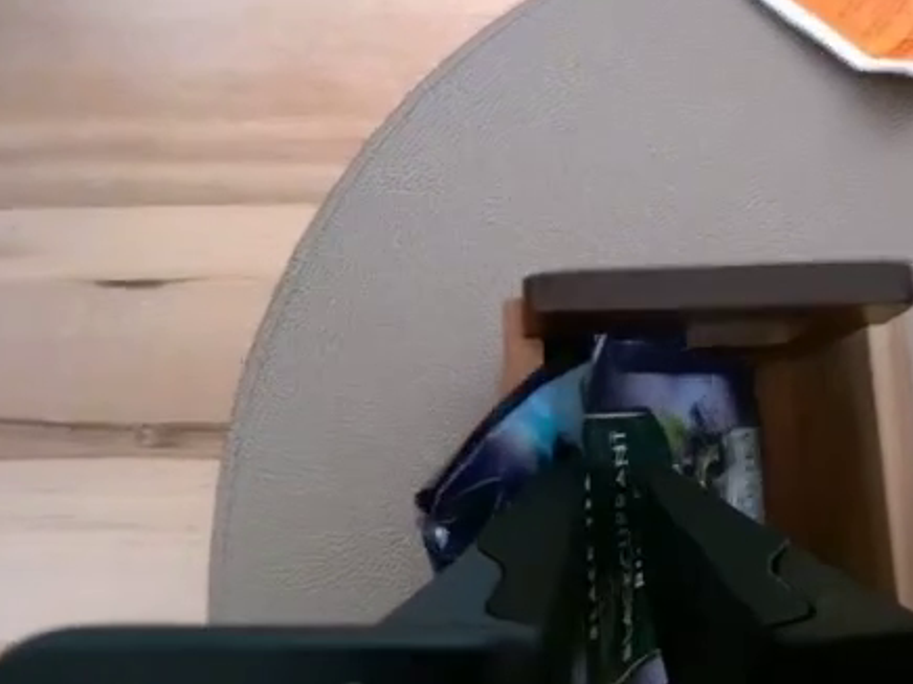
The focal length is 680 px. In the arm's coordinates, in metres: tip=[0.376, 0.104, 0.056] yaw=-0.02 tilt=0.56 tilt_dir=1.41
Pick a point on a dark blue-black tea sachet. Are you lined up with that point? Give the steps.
Dark blue-black tea sachet: pixel (612, 488)
Spot straight below the gripper: (612, 496)
Offset right in the image: about -0.001 m
Offset up in the image: about 0.001 m
Image right, in the arm's axes = (cos(yaw), sin(yaw)) = (cos(-0.02), sin(-0.02)) = (1.000, -0.020)
Image up, in the arm's axes = (-sin(yaw), cos(yaw)) = (0.020, 1.000)
Move = offset right * image right + offset up * image up = -0.001 * (1.000, -0.020) + 0.001 * (0.020, 1.000) = (-0.001, 0.001) m
Target = tip + move = (0.376, 0.104) + (-0.001, 0.001) = (0.375, 0.105) m
Length of the move = sqrt((-0.001)^2 + 0.001^2) = 0.001 m
Lined up (within 0.02 m)? 0.001 < 0.02, so yes
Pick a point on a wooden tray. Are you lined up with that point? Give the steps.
Wooden tray: pixel (717, 293)
Spot straight below the gripper: (612, 496)
Offset right in the image: about 0.014 m
Offset up in the image: about 0.030 m
Image right, in the arm's axes = (cos(yaw), sin(yaw)) = (cos(-0.02), sin(-0.02)) = (1.000, -0.020)
Image up, in the arm's axes = (-sin(yaw), cos(yaw)) = (0.020, 1.000)
Move = offset right * image right + offset up * image up = 0.014 * (1.000, -0.020) + 0.030 * (0.020, 1.000) = (0.015, 0.030) m
Target = tip + move = (0.376, 0.104) + (0.015, 0.030) = (0.391, 0.134) m
Length of the move = sqrt(0.015^2 + 0.030^2) = 0.034 m
Lined up (within 0.02 m)? 0.034 >= 0.02, so no
